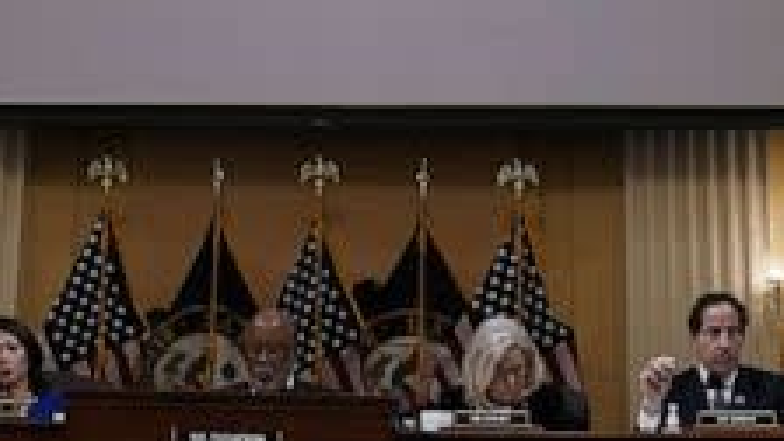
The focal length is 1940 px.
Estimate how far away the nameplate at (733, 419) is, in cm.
465.4
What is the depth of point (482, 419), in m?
4.795
